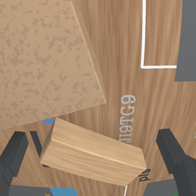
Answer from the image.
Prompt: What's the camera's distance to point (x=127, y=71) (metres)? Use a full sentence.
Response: The picture puts point (x=127, y=71) at a depth of 0.137 metres.

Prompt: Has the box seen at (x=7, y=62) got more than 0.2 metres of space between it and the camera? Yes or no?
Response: No.

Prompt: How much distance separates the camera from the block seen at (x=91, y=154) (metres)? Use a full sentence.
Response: The camera is separated from the block seen at (x=91, y=154) by 0.143 metres.

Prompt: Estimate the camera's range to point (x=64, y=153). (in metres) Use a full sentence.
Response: From the viewpoint of this photo, point (x=64, y=153) is 0.142 metres away.

